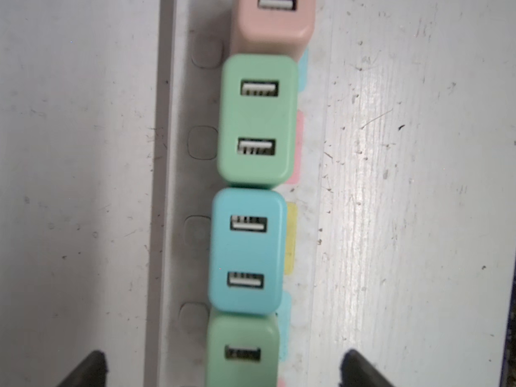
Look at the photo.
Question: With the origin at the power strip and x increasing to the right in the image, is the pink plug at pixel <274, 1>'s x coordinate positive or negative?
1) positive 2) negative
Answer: 1) positive

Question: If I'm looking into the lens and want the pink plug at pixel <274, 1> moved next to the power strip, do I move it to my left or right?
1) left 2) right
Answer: 2) right

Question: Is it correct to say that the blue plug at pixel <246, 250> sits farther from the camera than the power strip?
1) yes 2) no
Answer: 2) no

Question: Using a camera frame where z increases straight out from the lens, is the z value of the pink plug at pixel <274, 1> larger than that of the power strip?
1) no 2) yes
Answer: 1) no

